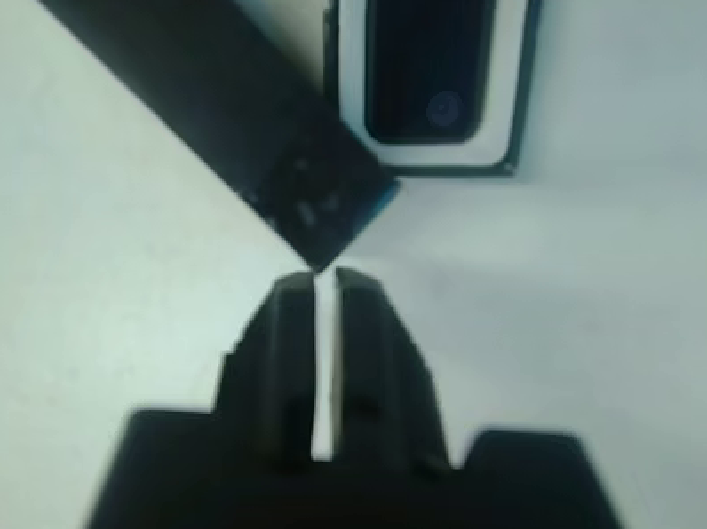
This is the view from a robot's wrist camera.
### So how far away from us is the spot at pixel (112, 27) in this picture? In inches, please. Roughly is fine.
I'd say 6 inches.

### Depth estimate for the spot at pixel (677, 384), please. In inches, please. Roughly is fine.
The depth is 7 inches.

### The spot at pixel (333, 94) closer than 10 inches to the lens?
yep

### I need the actual distance from the spot at pixel (112, 27) to the spot at pixel (677, 384), not the on-screen one. In inches, please. Roughly is fine.
I get 8 inches.

### the depth at the spot at pixel (565, 244)? In inches, please. Roughly is fine.
About 7 inches.

### Please report the distance between the lens and the spot at pixel (2, 157). In inches, please. Roughly is fine.
7 inches from the camera.

### How far does the spot at pixel (683, 361) lie from the point of view of this shot? In inches, please. Roughly is fine.
7 inches, roughly.

